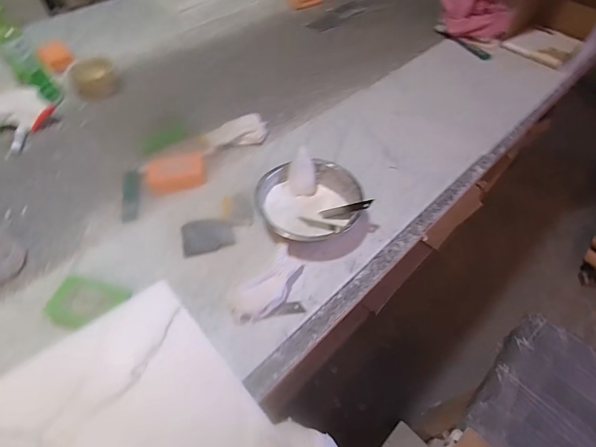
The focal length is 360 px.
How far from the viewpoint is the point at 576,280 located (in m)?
1.43

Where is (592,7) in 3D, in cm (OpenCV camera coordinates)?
(66.6, -48.7, 81.3)

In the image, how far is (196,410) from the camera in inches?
16.24

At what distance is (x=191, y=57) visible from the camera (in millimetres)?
884

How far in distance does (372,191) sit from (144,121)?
0.48 m

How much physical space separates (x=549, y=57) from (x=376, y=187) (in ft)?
2.02

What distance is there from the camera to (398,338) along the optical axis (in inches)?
46.94

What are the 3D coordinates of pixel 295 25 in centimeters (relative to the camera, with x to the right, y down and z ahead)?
(-0.8, -57.4, 104.2)

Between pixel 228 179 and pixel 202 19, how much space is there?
63.0 centimetres

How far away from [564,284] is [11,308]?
176.2 centimetres

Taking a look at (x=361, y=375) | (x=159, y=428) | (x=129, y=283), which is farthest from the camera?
(x=361, y=375)

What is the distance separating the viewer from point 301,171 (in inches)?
23.13

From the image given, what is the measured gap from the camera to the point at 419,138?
713mm

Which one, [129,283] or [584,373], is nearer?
[129,283]

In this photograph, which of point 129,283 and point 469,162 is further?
point 469,162

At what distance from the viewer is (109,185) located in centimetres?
63.8

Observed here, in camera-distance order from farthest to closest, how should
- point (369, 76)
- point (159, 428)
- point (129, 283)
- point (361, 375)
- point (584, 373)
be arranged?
point (361, 375)
point (369, 76)
point (584, 373)
point (129, 283)
point (159, 428)

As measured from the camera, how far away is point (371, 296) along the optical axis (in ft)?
3.95

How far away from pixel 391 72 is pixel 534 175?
1.34 m

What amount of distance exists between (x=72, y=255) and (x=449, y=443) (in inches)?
24.79

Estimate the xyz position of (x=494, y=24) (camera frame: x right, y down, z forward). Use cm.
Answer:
(49.4, -50.1, 90.3)

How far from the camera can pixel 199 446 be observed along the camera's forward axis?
39.5cm

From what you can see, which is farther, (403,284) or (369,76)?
(403,284)
